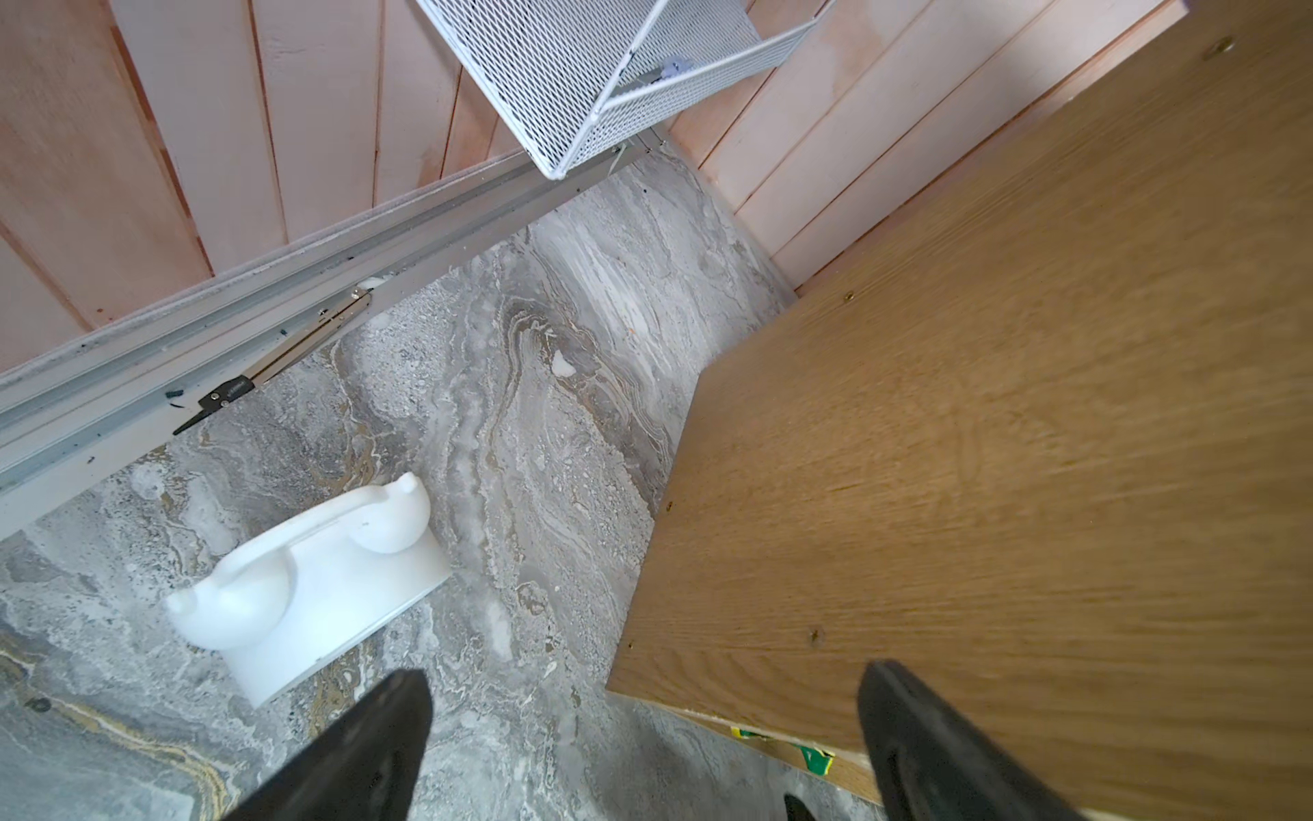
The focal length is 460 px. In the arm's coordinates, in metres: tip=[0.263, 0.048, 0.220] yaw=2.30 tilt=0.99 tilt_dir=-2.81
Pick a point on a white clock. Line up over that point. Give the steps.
White clock: at (306, 591)
Where the gripper would land: (458, 653)
Offset right in the image: about -0.073 m
Offset up in the image: about 0.022 m
Image right, in the arm's axes = (cos(yaw), sin(yaw)) = (cos(2.30), sin(2.30)) = (-0.666, 0.746)
Image up, in the arm's axes = (-sin(yaw), cos(yaw)) = (-0.746, -0.666)
Move = offset right * image right + offset up * image up = -0.073 * (-0.666, 0.746) + 0.022 * (-0.746, -0.666) = (0.032, -0.069) m
New position = tip + move = (0.263, 0.048) + (0.032, -0.069) = (0.295, -0.021) m
Length of the move = sqrt(0.032^2 + (-0.069)^2) = 0.076 m
Lined up before moving (within 0.02 m)? 0.076 >= 0.02, so no
